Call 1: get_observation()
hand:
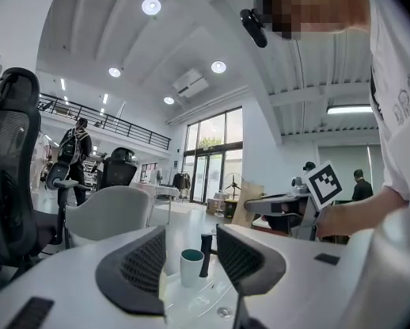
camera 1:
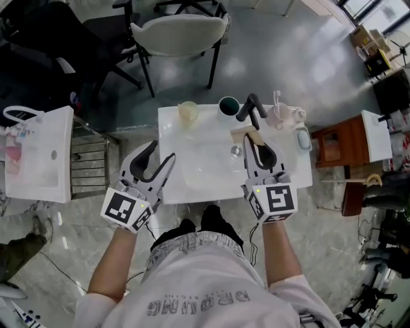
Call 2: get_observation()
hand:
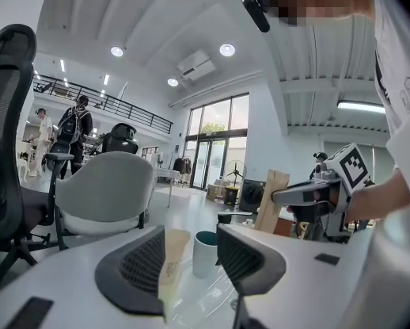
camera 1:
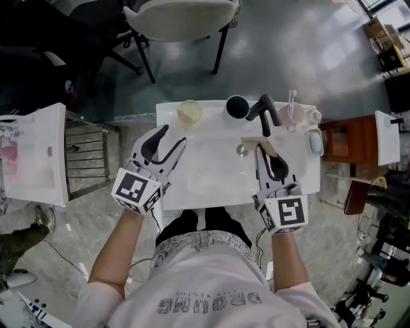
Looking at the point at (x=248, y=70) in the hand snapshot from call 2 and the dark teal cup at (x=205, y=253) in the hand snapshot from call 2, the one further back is the point at (x=248, y=70) in the hand snapshot from call 2.
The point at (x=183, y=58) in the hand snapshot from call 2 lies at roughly 4.19 m from the camera.
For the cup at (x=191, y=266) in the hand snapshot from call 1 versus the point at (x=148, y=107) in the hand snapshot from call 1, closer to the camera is the cup at (x=191, y=266) in the hand snapshot from call 1.
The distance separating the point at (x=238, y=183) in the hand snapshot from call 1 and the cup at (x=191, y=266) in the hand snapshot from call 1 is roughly 4.11 m.
